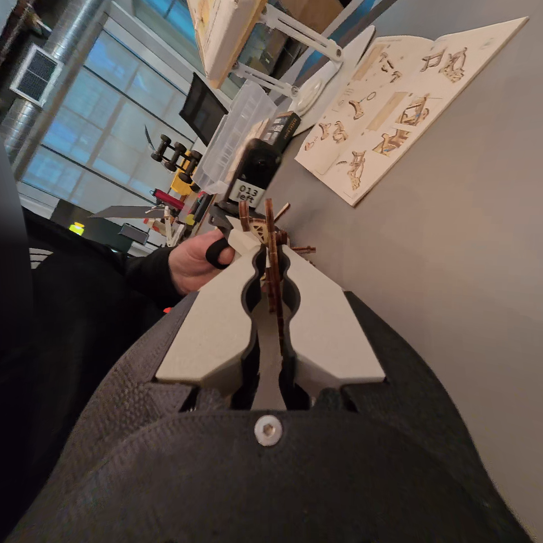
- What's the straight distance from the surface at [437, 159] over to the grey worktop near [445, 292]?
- ~10.6 centimeters
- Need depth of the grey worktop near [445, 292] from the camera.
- ~13.3 centimeters
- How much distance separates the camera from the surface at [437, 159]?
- ~17.3 centimeters
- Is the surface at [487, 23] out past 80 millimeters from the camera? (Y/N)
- Y
